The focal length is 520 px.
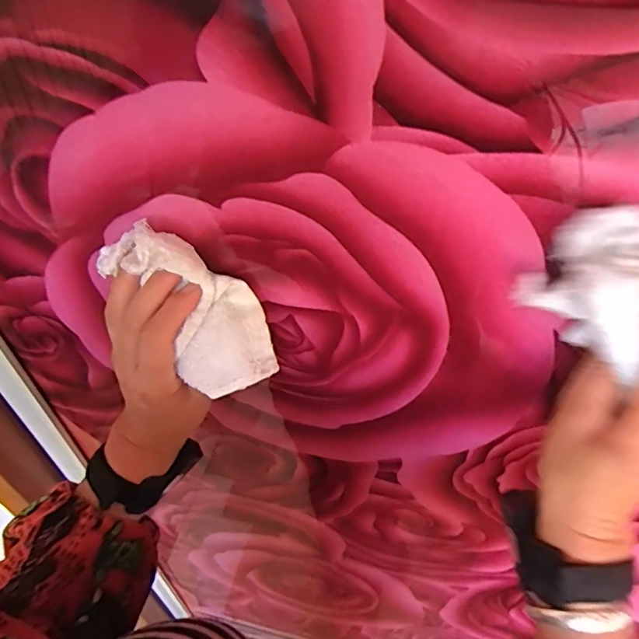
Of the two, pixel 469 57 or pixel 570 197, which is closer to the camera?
pixel 469 57

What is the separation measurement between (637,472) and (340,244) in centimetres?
21.0

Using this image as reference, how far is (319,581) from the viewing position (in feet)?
2.71

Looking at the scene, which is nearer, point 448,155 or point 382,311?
point 448,155

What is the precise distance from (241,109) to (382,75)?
0.08m

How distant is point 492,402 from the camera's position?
1.323 ft

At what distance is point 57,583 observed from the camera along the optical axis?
15.47 inches

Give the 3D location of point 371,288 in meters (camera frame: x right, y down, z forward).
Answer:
(0.035, -0.021, 0.351)

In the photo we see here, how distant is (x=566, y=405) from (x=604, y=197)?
0.13 meters

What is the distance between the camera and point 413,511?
567 mm

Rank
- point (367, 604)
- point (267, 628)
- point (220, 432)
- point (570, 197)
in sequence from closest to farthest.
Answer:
point (570, 197), point (220, 432), point (367, 604), point (267, 628)

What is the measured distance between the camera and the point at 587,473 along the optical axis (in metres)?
0.30

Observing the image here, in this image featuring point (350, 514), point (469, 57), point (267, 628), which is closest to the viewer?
point (469, 57)

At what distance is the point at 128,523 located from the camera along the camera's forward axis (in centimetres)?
41.3

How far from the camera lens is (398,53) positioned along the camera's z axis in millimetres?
242

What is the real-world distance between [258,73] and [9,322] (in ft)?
1.17

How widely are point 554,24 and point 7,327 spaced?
490 mm

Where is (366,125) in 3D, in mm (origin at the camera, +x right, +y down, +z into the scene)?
(24, -100, 270)

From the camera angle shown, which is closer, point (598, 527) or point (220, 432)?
point (598, 527)

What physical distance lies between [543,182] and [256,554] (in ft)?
2.36

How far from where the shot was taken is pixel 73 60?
0.914ft

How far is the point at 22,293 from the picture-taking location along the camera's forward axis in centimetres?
44.7

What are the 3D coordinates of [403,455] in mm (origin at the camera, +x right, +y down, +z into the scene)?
(80, 128, 496)
